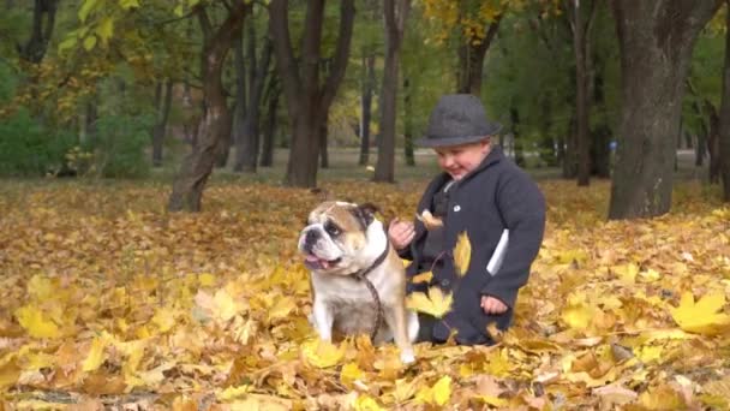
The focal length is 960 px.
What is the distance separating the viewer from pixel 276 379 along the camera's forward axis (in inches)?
161

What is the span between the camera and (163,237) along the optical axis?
1253 cm

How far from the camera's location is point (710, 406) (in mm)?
3377

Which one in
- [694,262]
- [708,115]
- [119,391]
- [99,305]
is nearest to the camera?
[119,391]

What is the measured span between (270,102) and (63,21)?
517 inches

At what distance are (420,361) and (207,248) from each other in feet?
25.7

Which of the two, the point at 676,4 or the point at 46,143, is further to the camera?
the point at 46,143

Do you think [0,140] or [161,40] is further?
[0,140]

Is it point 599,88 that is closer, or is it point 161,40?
point 161,40

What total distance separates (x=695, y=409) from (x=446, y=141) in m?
2.03

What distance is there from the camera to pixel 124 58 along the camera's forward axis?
19.8 meters

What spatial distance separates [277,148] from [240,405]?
71050 mm

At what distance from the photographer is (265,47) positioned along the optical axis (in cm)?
3878

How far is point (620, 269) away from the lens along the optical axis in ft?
23.3

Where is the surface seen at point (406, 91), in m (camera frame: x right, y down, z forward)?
(2.21, -6.05, 51.19)

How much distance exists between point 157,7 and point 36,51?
13.1 metres

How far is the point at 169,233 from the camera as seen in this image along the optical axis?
12.9 meters

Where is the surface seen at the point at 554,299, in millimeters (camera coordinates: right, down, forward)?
(1207, 602, 6133)

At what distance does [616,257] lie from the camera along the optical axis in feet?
26.3

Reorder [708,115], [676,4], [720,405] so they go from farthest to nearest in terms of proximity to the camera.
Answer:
[708,115]
[676,4]
[720,405]

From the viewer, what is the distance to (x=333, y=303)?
4.75 m

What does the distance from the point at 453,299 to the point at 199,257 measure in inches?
260

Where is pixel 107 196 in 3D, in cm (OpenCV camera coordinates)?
(-546, -19, 2038)
